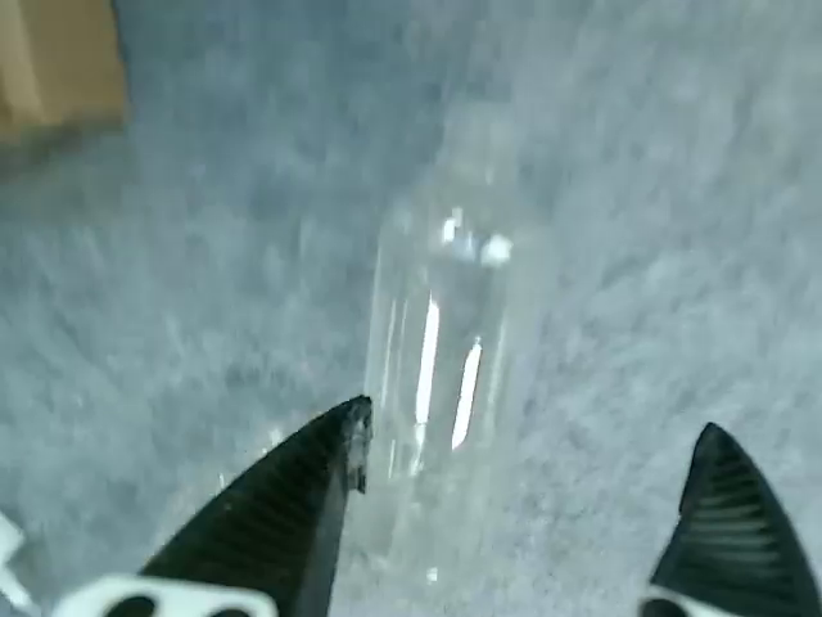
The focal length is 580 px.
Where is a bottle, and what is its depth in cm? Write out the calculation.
Location: (464, 262)
Endpoints: (370, 335), (531, 355)
Span in pixels = √((531 − 370)² + (355 − 335)²) = 162 px
Real span ≈ 4.8 cm
Distance = focal length × real span ÷ span in pixels = 580 × 4.8 ÷ 162 = 17.2 cm
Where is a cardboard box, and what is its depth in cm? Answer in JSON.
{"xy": [61, 67], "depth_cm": 12.4}
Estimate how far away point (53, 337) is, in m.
0.168
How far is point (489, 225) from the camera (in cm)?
15.7
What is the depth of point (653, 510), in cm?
19.1
